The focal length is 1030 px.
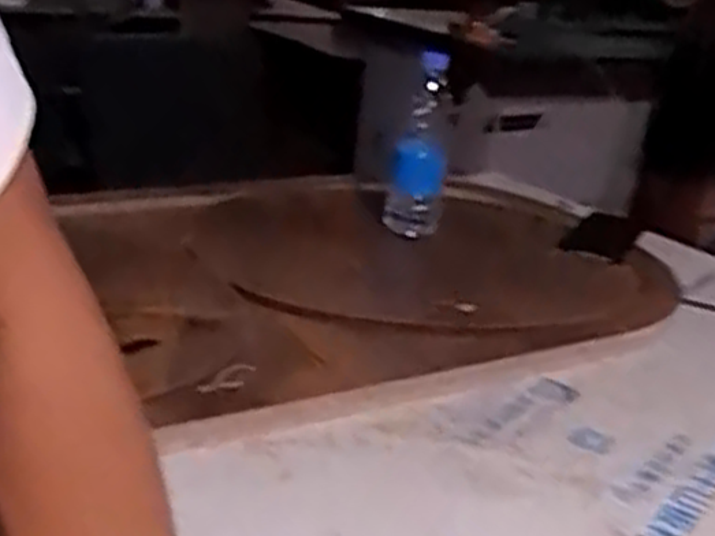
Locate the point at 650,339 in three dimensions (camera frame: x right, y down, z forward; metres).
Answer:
(0.300, 0.073, 1.044)

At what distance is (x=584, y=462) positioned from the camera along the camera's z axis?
0.847m

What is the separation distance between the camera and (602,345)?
3.271ft

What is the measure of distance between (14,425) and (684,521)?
0.568 meters

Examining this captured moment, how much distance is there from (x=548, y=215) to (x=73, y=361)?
1016 mm

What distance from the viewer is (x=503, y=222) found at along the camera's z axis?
4.340 ft

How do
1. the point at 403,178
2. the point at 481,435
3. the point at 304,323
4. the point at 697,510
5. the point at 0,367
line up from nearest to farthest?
the point at 0,367 → the point at 697,510 → the point at 481,435 → the point at 304,323 → the point at 403,178

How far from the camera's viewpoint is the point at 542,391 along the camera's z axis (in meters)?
0.924

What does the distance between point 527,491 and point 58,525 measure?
497mm

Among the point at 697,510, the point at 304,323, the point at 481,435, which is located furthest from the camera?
the point at 304,323

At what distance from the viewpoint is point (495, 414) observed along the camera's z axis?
885 mm

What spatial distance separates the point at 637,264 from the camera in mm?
1227

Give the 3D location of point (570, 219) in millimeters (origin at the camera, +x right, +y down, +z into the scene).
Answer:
(269, -61, 1289)

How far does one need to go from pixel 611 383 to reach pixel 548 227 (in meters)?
0.393

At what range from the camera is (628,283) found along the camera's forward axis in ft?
3.896

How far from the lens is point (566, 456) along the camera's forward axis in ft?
2.796

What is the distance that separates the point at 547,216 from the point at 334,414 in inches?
22.50

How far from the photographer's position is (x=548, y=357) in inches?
37.51

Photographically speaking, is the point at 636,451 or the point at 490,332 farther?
the point at 490,332

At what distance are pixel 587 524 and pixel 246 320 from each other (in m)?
0.377

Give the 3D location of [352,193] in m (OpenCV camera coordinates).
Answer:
(-0.007, -0.098, 1.355)

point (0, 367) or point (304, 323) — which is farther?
point (304, 323)

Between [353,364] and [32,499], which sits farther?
[353,364]
